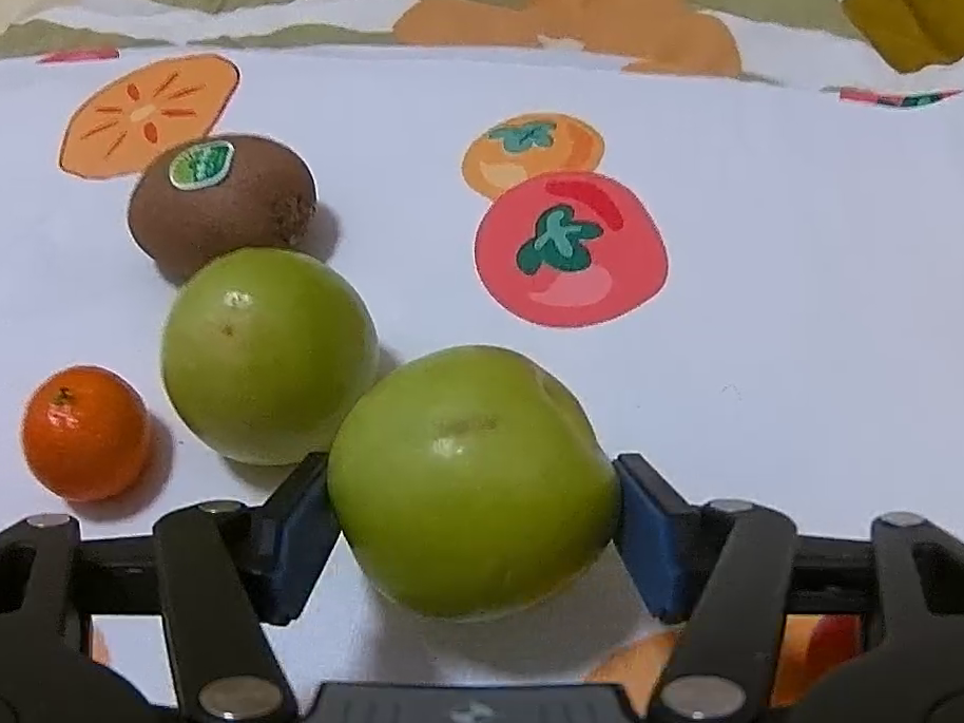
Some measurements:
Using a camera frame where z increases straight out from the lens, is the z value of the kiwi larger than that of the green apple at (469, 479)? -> yes
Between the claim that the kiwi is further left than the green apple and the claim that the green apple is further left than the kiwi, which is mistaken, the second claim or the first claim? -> the second claim
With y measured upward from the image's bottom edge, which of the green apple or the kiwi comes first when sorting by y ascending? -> the green apple
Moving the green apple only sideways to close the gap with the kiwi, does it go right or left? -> left
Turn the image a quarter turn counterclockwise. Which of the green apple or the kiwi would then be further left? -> the kiwi
